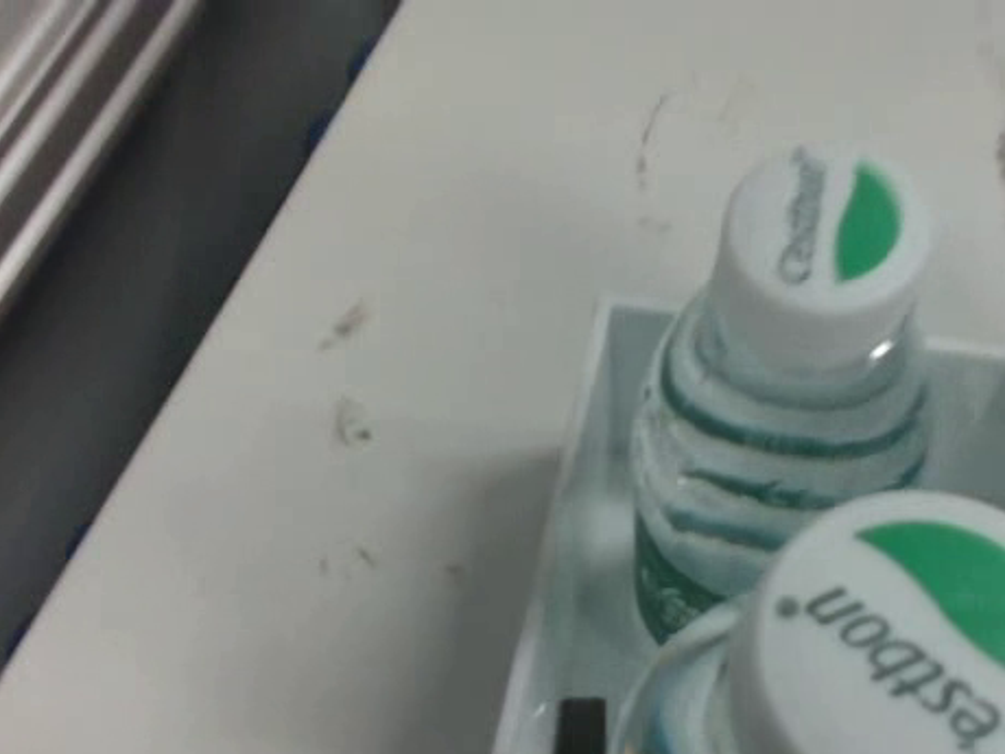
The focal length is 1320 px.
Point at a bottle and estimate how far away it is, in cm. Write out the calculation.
Position in the image: (781, 414)
Endpoints: (644, 391), (926, 397)
Size in pixels = sqrt((926 - 644)**2 + (397 - 391)**2) = 282 px
Physical size ~ 5.2 cm
Depth = focal length * physical size / size in pixels = 1320 * 5.2 / 282 = 24.3 cm
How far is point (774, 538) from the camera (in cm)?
25.8
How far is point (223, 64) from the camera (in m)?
0.72
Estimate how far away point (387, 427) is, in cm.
40.6
